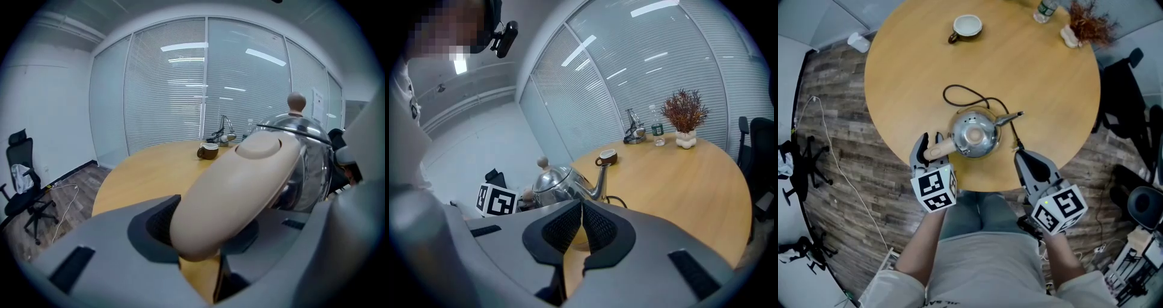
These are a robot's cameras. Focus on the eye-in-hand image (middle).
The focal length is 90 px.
**I'd like the distance from the camera to point (517, 86). (Unit: m)**
1.659

**I'd like the distance from the camera to the kettle seen at (555, 180). (Unit: m)**
0.150

**I'd like the distance from the camera to point (612, 130). (Unit: m)**
0.980

**I'd like the distance from the camera to point (543, 165). (Unit: m)**
0.169

**I'd like the distance from the camera to point (641, 85). (Unit: m)**
0.582

**I'd like the distance from the camera to point (563, 199). (Unit: m)**
0.141

**Straight-line distance, point (554, 87) to the kettle seen at (555, 180)? (Unit: m)**
1.466

**Would you say point (554, 125) lies more than 3.1 m from where the camera is? (yes/no)**
No.

